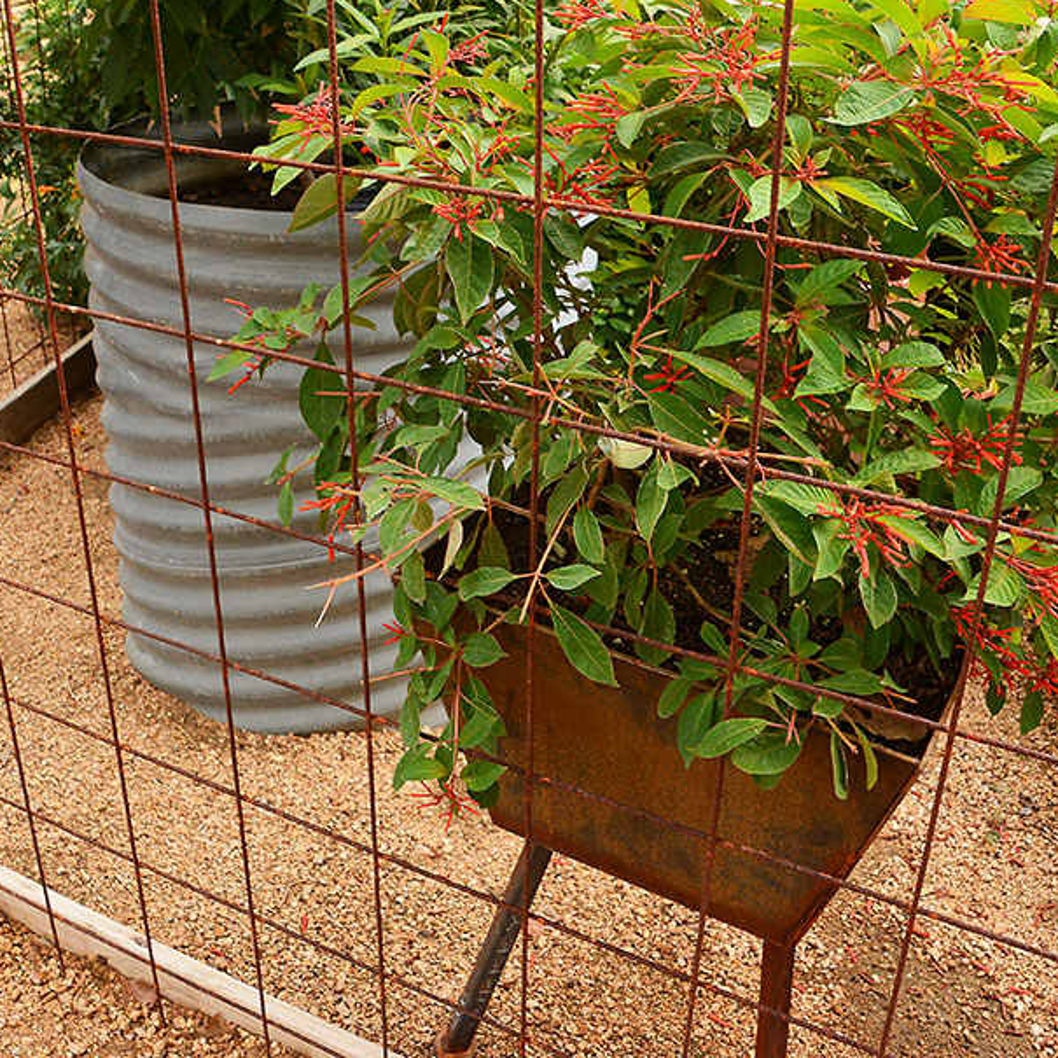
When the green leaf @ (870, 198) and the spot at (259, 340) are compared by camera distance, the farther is the spot at (259, 340).
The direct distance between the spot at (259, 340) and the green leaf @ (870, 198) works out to 0.8 m.
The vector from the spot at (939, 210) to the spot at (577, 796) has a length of 0.8 m.
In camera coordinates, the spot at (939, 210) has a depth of 1.9 m.
